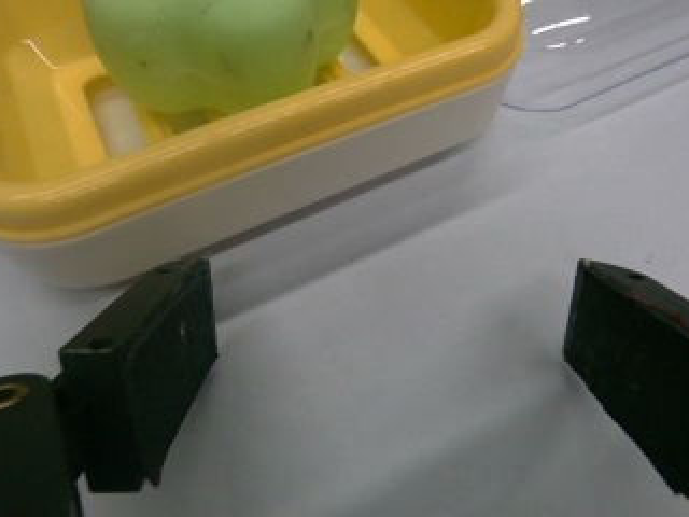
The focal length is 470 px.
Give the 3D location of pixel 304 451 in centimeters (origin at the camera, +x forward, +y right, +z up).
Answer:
(13.0, -1.1, -5.4)

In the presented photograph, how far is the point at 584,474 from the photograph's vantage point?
0.130m

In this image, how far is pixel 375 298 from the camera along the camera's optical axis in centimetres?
15.4

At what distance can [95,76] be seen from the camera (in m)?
0.186

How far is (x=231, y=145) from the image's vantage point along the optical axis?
121 millimetres

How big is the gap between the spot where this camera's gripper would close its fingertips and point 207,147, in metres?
0.058

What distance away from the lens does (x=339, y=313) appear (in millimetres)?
151

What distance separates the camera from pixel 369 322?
15.0 cm

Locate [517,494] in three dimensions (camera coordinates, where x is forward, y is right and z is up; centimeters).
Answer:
(12.7, 4.7, -6.4)

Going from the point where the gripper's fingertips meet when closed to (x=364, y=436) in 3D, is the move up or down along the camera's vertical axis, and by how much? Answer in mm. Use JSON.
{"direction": "down", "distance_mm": 44}

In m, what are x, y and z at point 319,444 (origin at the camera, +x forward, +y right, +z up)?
(0.131, -0.007, -0.052)

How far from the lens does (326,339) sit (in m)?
0.146

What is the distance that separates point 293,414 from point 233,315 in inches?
1.43

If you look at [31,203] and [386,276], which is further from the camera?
[386,276]

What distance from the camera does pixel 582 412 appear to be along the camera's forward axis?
5.20 inches

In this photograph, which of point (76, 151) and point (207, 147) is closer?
point (207, 147)

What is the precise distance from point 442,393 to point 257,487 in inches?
2.32

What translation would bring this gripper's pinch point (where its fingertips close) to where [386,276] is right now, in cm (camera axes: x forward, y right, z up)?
(4.6, 0.4, 0.0)

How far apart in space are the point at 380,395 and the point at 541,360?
52 millimetres

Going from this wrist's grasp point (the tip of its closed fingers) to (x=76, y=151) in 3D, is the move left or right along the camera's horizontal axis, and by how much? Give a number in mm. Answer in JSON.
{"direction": "left", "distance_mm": 107}

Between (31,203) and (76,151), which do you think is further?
(76,151)

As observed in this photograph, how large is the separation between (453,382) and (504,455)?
2.4 centimetres

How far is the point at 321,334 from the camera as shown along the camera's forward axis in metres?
0.147

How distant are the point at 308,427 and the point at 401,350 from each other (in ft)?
0.120
